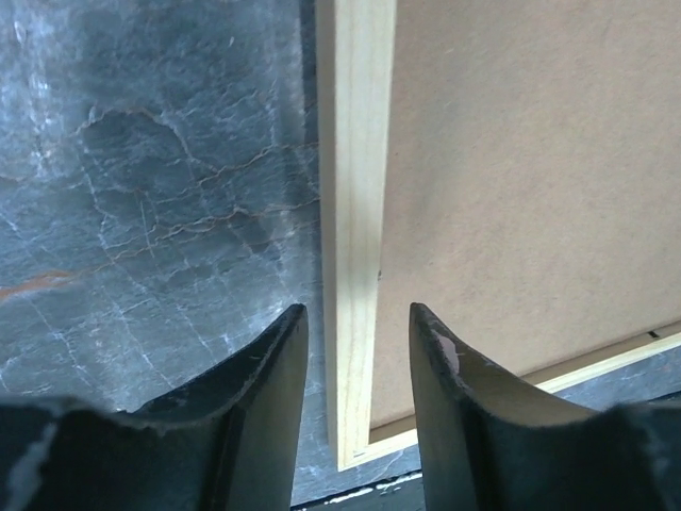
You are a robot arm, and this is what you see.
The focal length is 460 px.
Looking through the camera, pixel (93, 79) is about 11 centimetres away.
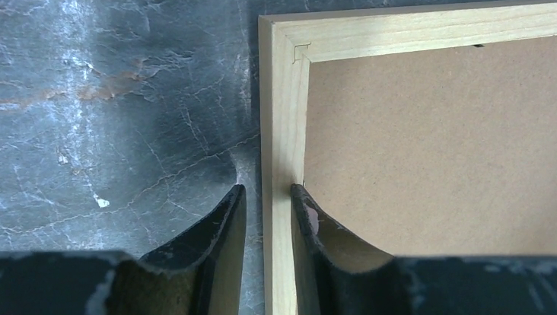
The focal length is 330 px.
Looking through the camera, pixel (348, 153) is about 16 centimetres away.
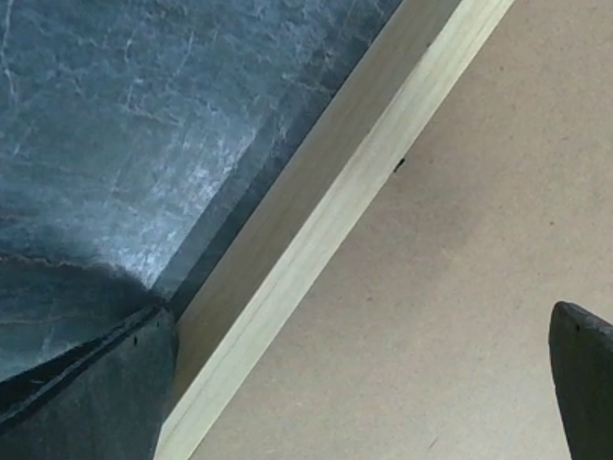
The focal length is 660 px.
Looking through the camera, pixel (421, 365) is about 19 centimetres away.
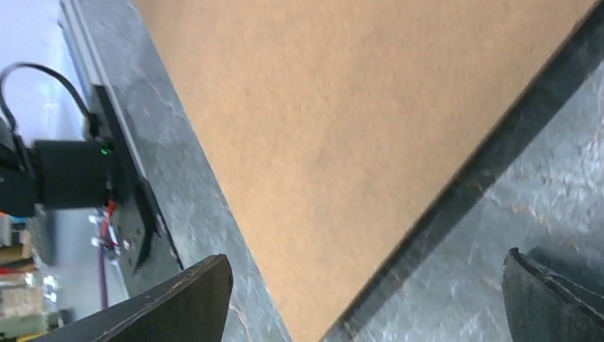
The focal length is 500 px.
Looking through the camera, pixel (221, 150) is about 28 centimetres away.
